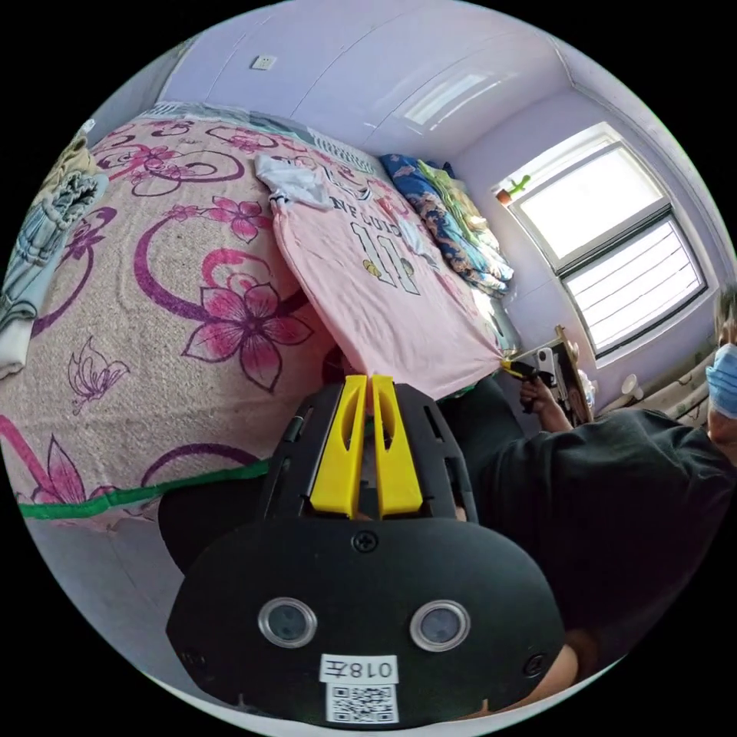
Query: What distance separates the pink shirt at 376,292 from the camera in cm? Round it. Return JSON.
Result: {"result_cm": 38}
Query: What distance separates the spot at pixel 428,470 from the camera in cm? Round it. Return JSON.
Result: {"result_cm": 7}
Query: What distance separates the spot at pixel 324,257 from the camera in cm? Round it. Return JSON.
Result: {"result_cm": 33}
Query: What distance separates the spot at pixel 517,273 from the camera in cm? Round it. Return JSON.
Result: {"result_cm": 116}
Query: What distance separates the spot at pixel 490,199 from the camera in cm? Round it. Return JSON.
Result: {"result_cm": 112}
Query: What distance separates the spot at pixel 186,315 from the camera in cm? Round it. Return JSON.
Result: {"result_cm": 16}
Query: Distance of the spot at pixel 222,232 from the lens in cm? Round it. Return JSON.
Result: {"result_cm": 21}
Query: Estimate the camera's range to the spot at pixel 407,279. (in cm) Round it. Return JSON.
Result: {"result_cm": 50}
